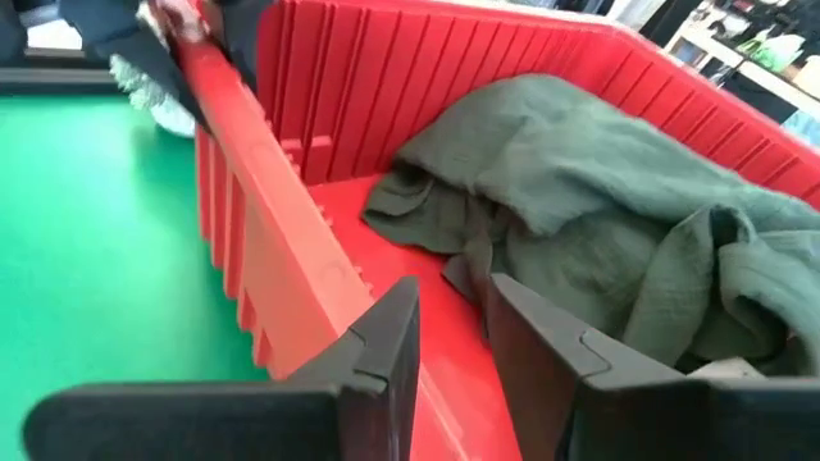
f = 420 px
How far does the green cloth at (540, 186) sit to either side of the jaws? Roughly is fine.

right: 95 mm

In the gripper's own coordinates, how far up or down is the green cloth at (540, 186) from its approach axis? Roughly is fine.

down: 28 mm

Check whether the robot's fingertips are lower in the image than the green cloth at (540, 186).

yes

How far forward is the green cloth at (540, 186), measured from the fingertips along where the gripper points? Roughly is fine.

~223 mm

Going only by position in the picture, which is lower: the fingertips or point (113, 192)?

the fingertips

